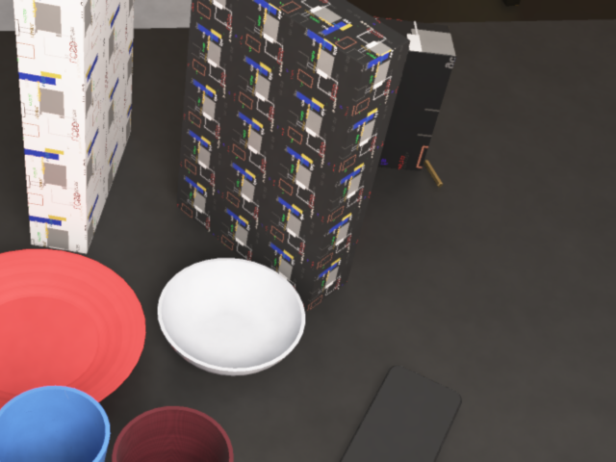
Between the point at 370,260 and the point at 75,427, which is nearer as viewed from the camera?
the point at 75,427

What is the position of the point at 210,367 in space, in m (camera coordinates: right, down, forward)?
(-0.083, 0.116, 0.824)

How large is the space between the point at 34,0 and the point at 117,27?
159 millimetres

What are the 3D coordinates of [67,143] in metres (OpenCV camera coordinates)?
(-0.210, -0.076, 0.850)

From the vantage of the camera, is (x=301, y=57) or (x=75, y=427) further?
(x=301, y=57)

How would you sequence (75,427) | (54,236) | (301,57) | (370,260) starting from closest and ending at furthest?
(75,427) → (301,57) → (54,236) → (370,260)

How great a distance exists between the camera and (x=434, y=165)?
3.687 feet

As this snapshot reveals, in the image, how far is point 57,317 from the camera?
88.0 cm

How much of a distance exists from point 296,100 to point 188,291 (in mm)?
219

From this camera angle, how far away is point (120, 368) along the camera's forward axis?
0.833 m

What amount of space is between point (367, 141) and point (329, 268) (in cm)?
15.0

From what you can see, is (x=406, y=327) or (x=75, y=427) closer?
(x=75, y=427)

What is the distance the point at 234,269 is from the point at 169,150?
0.214 metres

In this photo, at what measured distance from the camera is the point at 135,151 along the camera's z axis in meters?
1.062

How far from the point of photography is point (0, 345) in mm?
850

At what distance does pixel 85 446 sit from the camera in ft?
2.404

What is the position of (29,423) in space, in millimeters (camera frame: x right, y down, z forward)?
(-205, 141, 715)

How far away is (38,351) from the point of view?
0.850 meters

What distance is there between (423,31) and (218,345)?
40.3 centimetres

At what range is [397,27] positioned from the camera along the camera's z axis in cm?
102.2

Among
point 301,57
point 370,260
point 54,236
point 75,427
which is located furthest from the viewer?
point 370,260

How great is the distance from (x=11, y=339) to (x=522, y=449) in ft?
1.521

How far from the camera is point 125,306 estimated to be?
0.882 m
